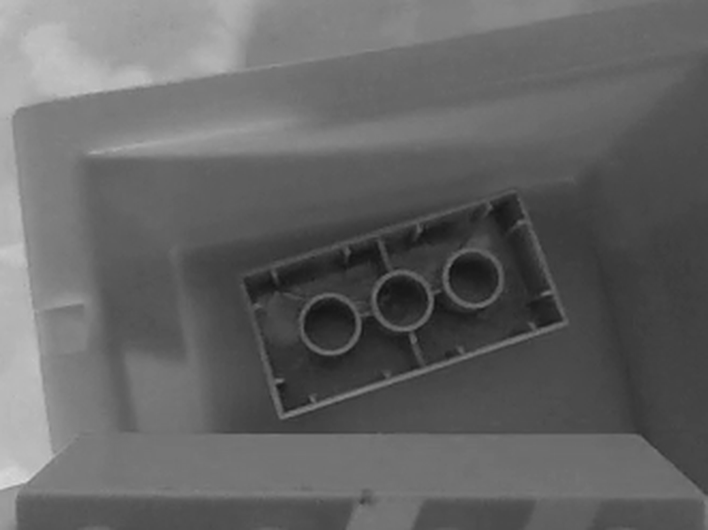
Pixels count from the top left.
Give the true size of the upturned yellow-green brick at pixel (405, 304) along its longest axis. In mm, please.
~63 mm
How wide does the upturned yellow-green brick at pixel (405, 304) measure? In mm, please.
~31 mm
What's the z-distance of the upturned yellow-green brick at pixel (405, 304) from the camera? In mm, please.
~182 mm
